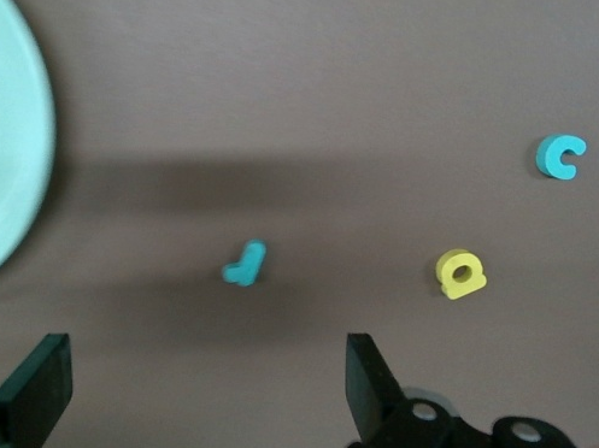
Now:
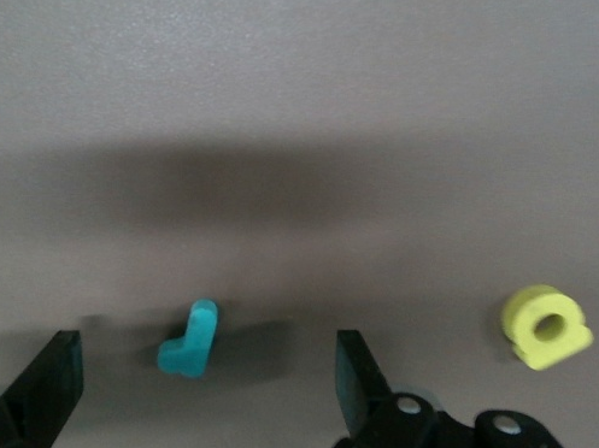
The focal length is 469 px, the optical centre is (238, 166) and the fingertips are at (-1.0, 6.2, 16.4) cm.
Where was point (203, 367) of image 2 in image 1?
[253, 279]
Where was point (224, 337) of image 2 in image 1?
[268, 262]
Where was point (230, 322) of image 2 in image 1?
[273, 253]
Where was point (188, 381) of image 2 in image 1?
[242, 286]
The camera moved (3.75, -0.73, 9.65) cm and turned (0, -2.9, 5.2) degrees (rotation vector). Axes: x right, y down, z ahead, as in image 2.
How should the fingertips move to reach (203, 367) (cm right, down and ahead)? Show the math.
Same point in image 1: (253, 279)
Lens distortion: small
Corrected for the turn = (253, 279) rotated by (0, 2.9, -5.2) degrees = (287, 276)
Shift in y = 276 - 367 = -91 px
Pixels from centre = 276 - 166 = 110 px
Depth = (focal length * move down - pixels from centre * move ahead) / shift = (469 * (-0.73) - 110 * 9.65) / (-91) = (-342.37 - 1061.5) / (-91) = -1403.87 / (-91) = 15.4 cm
Right of the camera = (x - centre x) * depth / focal length = (203 - 238) * 15.4 / 469 = -1.1 cm
Down from the camera = (y - centre y) * depth / focal length = (367 - 166) * 15.4 / 469 = 6.6 cm
From the fingertips = (right, down, depth) - fingertips = (-1.1, 6.6, 15.4) - (-1.0, 6.2, 16.4) = (-0.1, 0.4, -1.0) cm
Between the fingers? yes
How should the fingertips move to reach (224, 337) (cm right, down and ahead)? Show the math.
Same point in image 1: (268, 262)
Lens distortion: small
Corrected for the turn = (268, 262) rotated by (0, 2.9, -5.2) degrees = (301, 258)
Shift in y = 258 - 337 = -79 px
Pixels from centre = 258 - 166 = 92 px
Depth = (focal length * move down - pixels from centre * move ahead) / shift = (469 * (-0.73) - 92 * 9.65) / (-79) = (-342.37 - 887.8) / (-79) = -1230.17 / (-79) = 15.6 cm
Right of the camera = (x - centre x) * depth / focal length = (224 - 238) * 15.6 / 469 = -0.5 cm
Down from the camera = (y - centre y) * depth / focal length = (337 - 166) * 15.6 / 469 = 5.7 cm
From the fingertips = (right, down, depth) - fingertips = (-0.5, 5.7, 15.6) - (-1.0, 6.2, 16.4) = (0.5, -0.5, -0.8) cm
Between the fingers? yes
